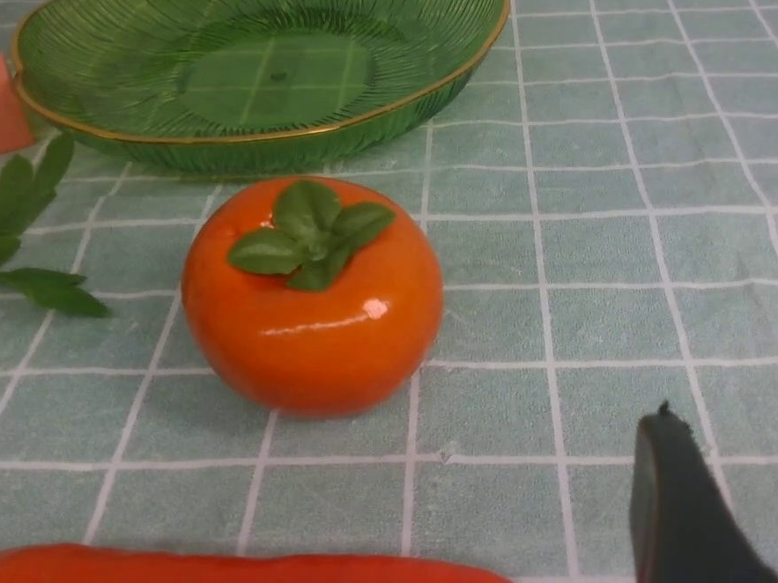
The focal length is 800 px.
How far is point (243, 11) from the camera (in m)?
0.493
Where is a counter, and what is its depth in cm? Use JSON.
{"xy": [698, 212], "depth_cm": 34.4}
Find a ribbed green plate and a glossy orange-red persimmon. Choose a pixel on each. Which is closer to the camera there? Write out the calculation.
Ribbed green plate: at (124, 37), depth ~ 45.4 cm
Glossy orange-red persimmon: at (309, 319), depth ~ 23.8 cm
Depths: 23.8 < 45.4
Answer: glossy orange-red persimmon
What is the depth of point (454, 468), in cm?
25.9
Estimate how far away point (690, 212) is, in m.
0.345
